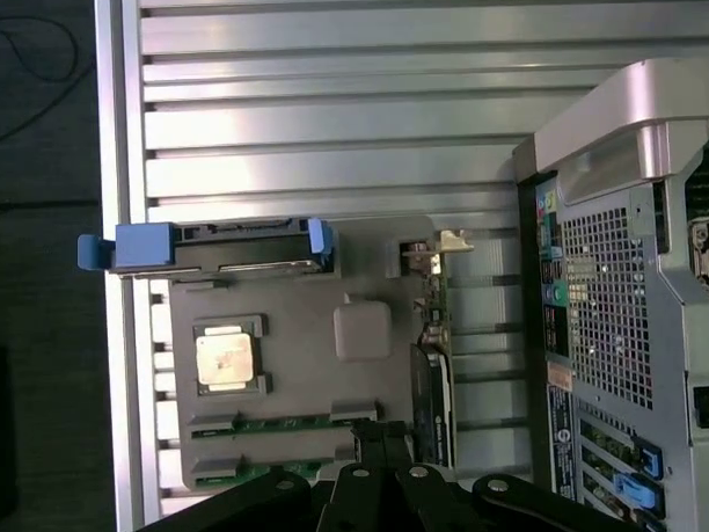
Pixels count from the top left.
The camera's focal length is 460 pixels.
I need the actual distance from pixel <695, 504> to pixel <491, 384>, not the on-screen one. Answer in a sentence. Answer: The distance separating pixel <695, 504> and pixel <491, 384> is roughly 0.174 m.
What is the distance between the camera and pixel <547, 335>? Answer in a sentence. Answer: From the look of it, pixel <547, 335> is 0.358 m from the camera.
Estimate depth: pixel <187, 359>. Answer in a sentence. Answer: Relative to the camera, pixel <187, 359> sits at a depth of 0.366 m.
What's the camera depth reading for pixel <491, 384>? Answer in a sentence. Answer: The distance from the camera to pixel <491, 384> is 0.379 m.
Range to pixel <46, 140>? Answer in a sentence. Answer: The camera is separated from pixel <46, 140> by 1.223 m.
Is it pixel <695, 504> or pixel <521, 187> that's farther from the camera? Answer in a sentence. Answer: Of the two, pixel <695, 504> and pixel <521, 187>, the farther is pixel <521, 187>.
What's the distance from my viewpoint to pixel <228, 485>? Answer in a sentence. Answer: Along the camera's viewing axis, pixel <228, 485> is 0.342 m out.
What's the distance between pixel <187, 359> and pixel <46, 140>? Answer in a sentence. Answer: Taking depth into account, pixel <187, 359> and pixel <46, 140> are 1.178 m apart.
